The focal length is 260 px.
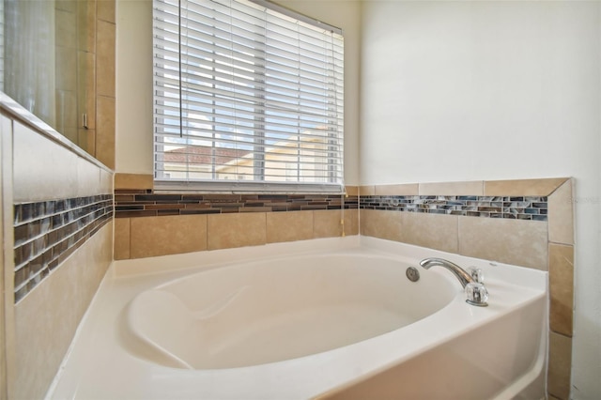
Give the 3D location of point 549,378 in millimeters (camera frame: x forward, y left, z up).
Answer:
(974, -922, -661)

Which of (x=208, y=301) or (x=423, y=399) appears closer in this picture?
(x=423, y=399)

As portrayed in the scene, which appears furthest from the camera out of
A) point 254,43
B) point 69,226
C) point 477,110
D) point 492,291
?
point 254,43

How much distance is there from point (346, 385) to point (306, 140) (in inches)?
57.6

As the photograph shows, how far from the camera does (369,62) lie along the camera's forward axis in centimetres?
180

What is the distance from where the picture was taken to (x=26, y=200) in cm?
32

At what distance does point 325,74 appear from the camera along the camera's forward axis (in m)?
1.79

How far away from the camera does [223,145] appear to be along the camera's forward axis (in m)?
1.49

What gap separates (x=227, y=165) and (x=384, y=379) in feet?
4.12

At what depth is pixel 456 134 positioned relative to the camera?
128 cm

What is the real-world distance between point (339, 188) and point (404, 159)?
1.54 feet

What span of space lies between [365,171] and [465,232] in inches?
29.9

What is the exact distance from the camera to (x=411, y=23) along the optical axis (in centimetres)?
151

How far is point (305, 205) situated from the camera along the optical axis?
170 cm

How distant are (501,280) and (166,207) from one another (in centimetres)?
157

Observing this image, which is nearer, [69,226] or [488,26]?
[69,226]

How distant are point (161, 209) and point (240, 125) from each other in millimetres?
630

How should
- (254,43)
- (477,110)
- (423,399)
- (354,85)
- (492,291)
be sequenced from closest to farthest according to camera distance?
(423,399) → (492,291) → (477,110) → (254,43) → (354,85)

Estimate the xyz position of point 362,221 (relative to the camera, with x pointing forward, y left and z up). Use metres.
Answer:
(1.87, -0.44, -0.15)

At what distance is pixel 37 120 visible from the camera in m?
0.34

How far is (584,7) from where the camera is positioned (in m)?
0.90

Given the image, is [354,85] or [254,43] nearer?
[254,43]

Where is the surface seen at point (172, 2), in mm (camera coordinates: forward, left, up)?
(1348, 655, 1011)
